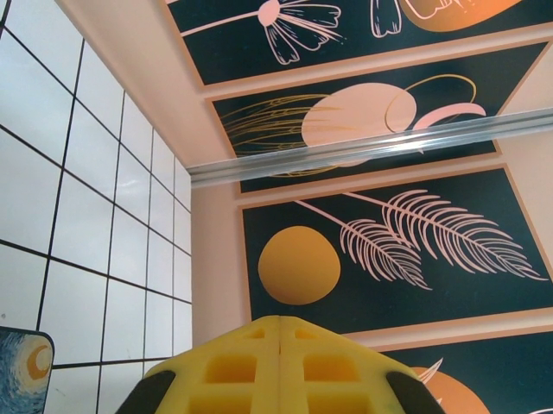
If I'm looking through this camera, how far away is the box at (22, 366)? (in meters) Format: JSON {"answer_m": 0.201}
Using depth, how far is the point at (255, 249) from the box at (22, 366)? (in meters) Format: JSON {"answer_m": 0.591}
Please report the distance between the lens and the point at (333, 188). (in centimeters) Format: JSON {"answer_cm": 81.4}
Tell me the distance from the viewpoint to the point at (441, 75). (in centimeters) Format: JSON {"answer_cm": 64.4}
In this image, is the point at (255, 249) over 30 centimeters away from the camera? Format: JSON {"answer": true}
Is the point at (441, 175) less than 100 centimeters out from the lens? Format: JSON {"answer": true}
